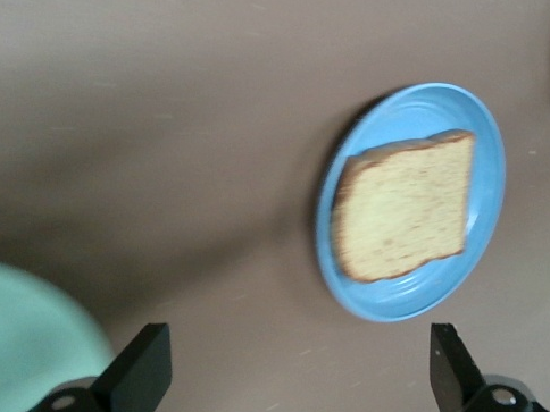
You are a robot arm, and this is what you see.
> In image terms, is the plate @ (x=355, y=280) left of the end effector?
nope
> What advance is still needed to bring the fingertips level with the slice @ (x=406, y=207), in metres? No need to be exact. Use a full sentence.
Projected onto the approach axis, the distance from the fingertips to the slice @ (x=406, y=207) comes to 0.17 m.
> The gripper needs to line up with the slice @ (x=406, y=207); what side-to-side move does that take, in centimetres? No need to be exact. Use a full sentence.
Laterally, the slice @ (x=406, y=207) lies away from the gripper tips by 7 cm to the right.
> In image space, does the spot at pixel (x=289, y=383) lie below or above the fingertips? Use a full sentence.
The spot at pixel (x=289, y=383) appears below the fingertips in the picture.
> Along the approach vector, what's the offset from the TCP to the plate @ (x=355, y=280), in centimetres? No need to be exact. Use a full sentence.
Depth-wise, along the approach, the plate @ (x=355, y=280) lies in front of the fingers by 16 cm.
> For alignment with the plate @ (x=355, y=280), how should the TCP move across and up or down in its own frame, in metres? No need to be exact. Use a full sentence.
Move the gripper 0.03 m to the right and 0.04 m down.
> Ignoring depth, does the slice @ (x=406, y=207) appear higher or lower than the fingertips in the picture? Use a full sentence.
In the picture, the slice @ (x=406, y=207) appears higher than the fingertips.
